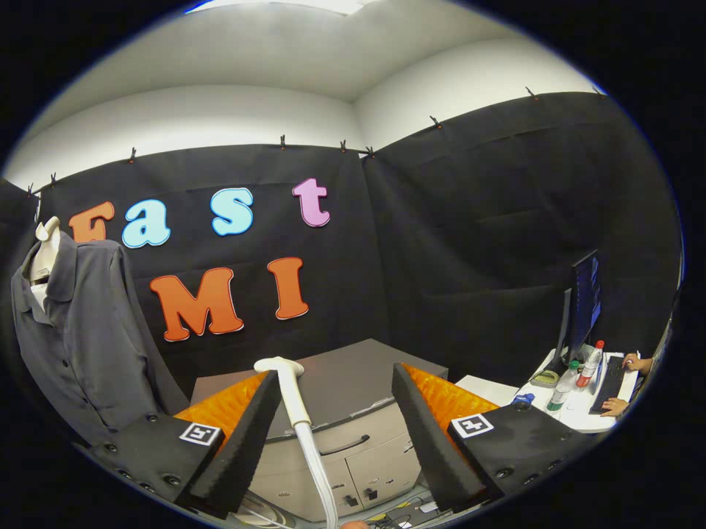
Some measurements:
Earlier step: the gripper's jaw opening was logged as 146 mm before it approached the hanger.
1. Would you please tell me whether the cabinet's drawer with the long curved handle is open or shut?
The drawer with the long curved handle is shut.
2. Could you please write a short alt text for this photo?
A fisheye view from between two gripper jaws shows a grey shirt on a hanger, a cabinet and black curtains with colourful letters.
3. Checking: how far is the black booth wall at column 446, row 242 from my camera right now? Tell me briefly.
About 107.8 cm from the camera.
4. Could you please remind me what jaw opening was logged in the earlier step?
The jaw opening was logged as 146 mm.
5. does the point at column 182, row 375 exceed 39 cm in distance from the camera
Yes
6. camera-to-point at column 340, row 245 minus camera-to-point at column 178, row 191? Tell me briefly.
48.7 cm, approximately.
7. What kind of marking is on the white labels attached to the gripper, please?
Black-and-white square fiducial-style markers
